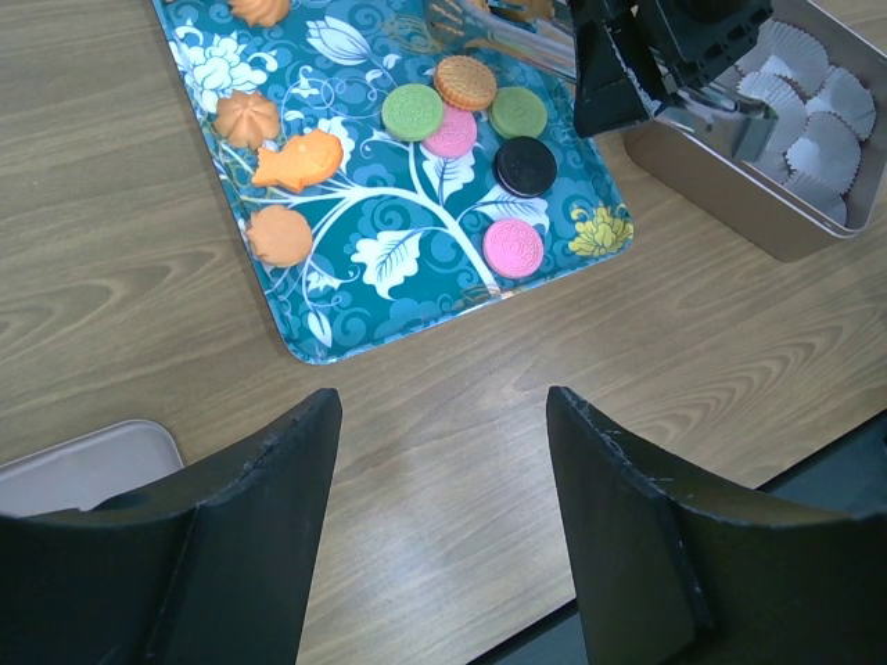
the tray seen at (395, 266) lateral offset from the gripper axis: 33 mm left
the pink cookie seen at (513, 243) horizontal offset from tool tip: 49 mm right
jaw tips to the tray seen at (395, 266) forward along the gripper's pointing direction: 187 mm
